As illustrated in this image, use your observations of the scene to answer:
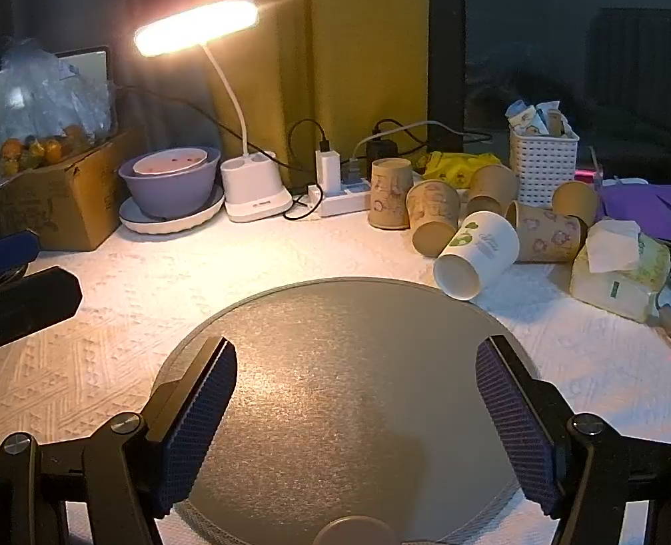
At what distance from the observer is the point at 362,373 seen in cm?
32.8

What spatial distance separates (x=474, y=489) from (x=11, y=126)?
2.340 feet

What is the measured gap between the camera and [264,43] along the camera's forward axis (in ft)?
1.707

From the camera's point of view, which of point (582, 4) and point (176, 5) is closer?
point (176, 5)

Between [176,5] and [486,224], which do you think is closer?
[486,224]

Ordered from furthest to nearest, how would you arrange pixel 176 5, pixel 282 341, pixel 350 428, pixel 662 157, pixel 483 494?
1. pixel 662 157
2. pixel 176 5
3. pixel 282 341
4. pixel 350 428
5. pixel 483 494

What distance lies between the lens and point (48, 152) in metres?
0.470

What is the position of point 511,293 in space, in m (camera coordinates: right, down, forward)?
(0.184, 0.025, 0.403)

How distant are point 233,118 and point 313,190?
173 millimetres

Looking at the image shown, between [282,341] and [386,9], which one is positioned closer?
[282,341]

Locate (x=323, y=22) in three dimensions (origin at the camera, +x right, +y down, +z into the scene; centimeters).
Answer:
(-2.2, -36.1, 51.8)

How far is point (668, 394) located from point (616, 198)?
349 millimetres

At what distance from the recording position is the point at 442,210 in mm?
469

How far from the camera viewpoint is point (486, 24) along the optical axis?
0.581m

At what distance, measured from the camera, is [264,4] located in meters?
0.480

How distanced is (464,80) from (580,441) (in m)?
0.688

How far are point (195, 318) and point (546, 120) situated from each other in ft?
1.803

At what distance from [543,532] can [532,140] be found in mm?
505

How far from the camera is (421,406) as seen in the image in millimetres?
294

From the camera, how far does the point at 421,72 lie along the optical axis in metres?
0.566

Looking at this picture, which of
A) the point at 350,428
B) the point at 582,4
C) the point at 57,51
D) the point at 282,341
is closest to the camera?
the point at 350,428

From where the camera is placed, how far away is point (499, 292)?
40.7cm

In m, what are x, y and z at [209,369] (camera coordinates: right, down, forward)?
(-0.032, 0.025, 0.100)
